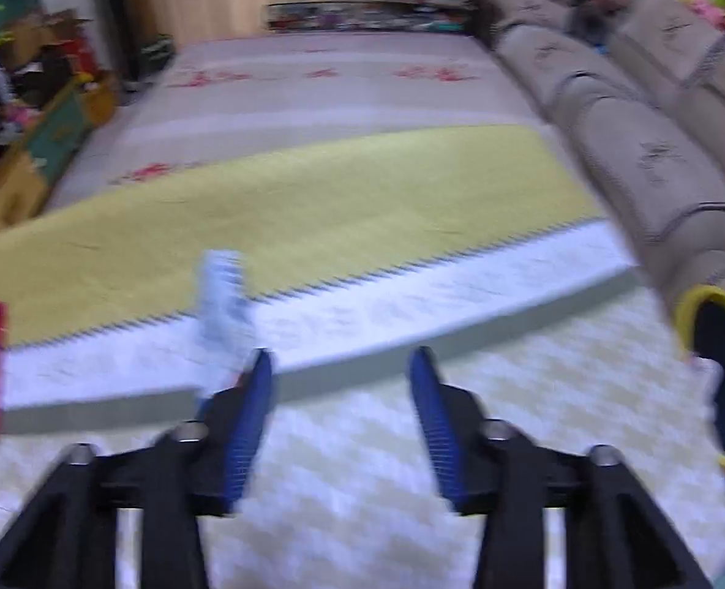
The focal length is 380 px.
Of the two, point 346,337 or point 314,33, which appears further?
point 314,33

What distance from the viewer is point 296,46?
170.7 centimetres

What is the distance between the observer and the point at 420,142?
29.0cm

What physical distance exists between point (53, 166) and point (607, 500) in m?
1.978

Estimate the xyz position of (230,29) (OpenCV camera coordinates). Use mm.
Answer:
(-885, -1813, 2002)

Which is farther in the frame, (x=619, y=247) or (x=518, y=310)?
(x=619, y=247)

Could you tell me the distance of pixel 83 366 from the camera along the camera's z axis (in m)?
0.198

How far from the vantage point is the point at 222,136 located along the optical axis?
1206 mm

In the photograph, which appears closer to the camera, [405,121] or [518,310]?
[518,310]

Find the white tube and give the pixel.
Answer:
[222,300]

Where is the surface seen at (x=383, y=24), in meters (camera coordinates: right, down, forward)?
(0.154, -1.606, 1.831)

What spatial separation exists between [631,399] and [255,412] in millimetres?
252

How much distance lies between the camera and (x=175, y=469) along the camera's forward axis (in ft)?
0.205

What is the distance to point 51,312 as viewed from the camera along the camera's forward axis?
208 mm

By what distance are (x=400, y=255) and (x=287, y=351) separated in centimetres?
9.8

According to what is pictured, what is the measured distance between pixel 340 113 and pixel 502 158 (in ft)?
3.817

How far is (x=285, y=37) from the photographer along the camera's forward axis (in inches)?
70.90

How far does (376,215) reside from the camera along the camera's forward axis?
26.2 cm
